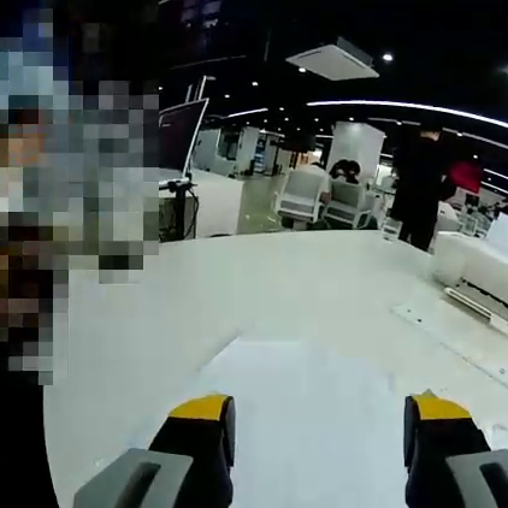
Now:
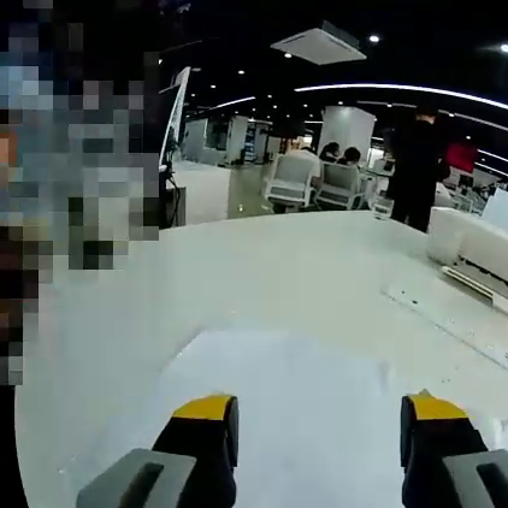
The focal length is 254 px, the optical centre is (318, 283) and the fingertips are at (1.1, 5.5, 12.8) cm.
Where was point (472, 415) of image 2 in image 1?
[474, 417]
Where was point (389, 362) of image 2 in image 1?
[394, 372]
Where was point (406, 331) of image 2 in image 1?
[409, 347]
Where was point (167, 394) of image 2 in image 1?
[182, 394]
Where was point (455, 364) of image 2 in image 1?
[453, 376]
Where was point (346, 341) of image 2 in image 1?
[356, 353]
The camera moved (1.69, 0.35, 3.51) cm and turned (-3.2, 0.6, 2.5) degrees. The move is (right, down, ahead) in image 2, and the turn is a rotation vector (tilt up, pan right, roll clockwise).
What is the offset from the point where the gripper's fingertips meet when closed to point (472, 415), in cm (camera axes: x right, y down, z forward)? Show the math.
Match in image 1: (474, 417)
Lens distortion: too large to triangulate
Depth by eye ~ 21.7 cm
Right of the camera ~ 17.2 cm
Down from the camera ~ 14.8 cm
Offset = (right, down, depth) - fingertips = (17.2, 14.8, 21.7) - (1.1, 5.5, 12.8) = (16.1, 9.3, 8.9) cm
Between the fingers? no
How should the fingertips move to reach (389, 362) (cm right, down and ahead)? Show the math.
Match in image 1: (394, 372)
Lens distortion: small
With the camera's turn undone = (394, 372) rotated by (3.2, -0.6, -2.5) degrees = (393, 353)
Shift in y = 353 - 362 = -9 px, too small to triangulate
Depth by eye ~ 28.4 cm
Right of the camera ~ 8.4 cm
Down from the camera ~ 9.3 cm
Offset = (right, down, depth) - fingertips = (8.4, 9.3, 28.4) - (1.1, 5.5, 12.8) = (7.3, 3.8, 15.6) cm
Between the fingers? no
